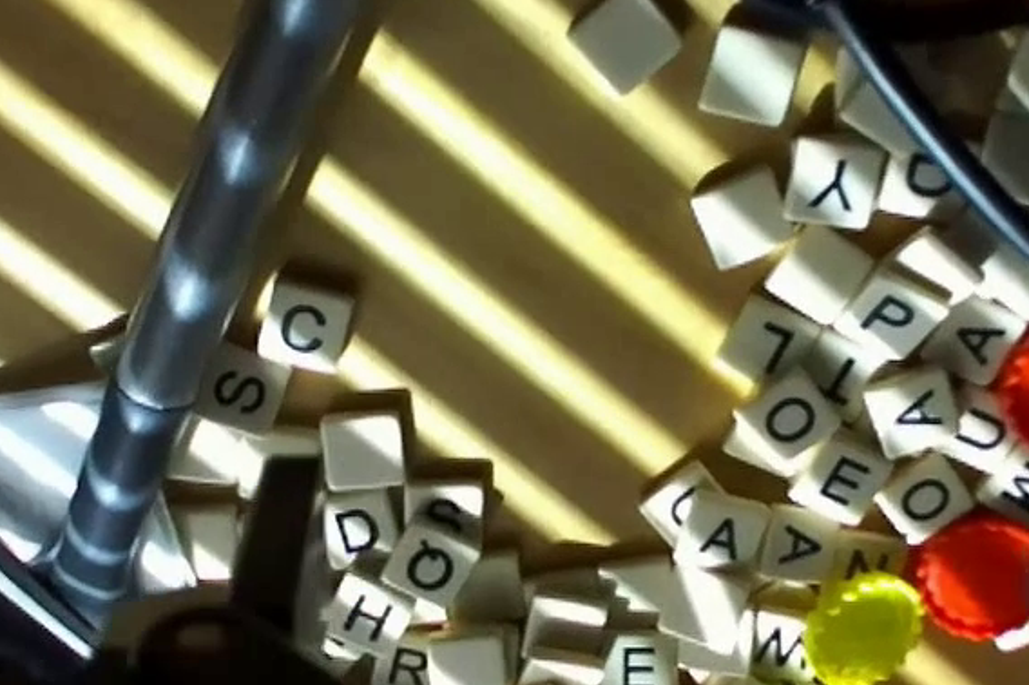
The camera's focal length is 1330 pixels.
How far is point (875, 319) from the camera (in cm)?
30.0
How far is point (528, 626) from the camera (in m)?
0.324
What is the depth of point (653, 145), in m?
0.291
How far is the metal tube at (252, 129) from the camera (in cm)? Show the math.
True size: about 1.9 cm
Edges: (206, 111), (300, 148)
Apparent size = sqrt((300 - 206)^2 + (148 - 111)^2) = 101 px
Distance = focal length * true size / apparent size = 1330 * 1.9 / 101 = 25.0 cm
